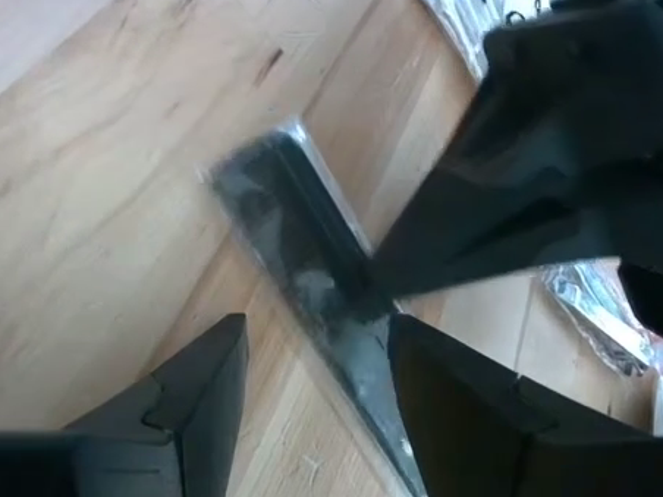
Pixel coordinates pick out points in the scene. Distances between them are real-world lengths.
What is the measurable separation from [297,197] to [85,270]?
2.34 inches

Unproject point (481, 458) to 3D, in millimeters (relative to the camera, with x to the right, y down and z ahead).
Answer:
(21, 30, 70)

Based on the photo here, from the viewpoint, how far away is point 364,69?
0.527 feet

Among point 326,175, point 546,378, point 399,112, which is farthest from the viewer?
point 546,378

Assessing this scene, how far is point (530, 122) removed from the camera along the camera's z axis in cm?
12.3

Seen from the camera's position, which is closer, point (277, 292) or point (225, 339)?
point (225, 339)

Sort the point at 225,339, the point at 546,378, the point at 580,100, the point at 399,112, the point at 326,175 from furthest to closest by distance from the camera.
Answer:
the point at 546,378 → the point at 399,112 → the point at 326,175 → the point at 580,100 → the point at 225,339

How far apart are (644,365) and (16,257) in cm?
26.0

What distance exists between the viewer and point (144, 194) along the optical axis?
0.336ft

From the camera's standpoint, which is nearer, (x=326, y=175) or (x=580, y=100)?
(x=580, y=100)

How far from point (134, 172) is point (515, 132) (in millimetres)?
94

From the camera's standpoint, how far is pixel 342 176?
0.144 metres

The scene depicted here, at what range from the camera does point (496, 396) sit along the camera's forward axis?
7.0 centimetres

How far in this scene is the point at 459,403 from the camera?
76 mm

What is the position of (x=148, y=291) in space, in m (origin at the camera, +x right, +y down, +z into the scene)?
(-0.040, 0.009, 0.099)

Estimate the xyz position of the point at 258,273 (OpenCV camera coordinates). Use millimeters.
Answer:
(-18, 6, 118)

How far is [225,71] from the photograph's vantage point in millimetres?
123

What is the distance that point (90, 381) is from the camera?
88mm

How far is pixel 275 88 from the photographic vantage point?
134 millimetres

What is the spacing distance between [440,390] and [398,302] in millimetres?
69

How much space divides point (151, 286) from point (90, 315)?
0.046 feet

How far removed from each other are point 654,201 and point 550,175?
0.024 meters
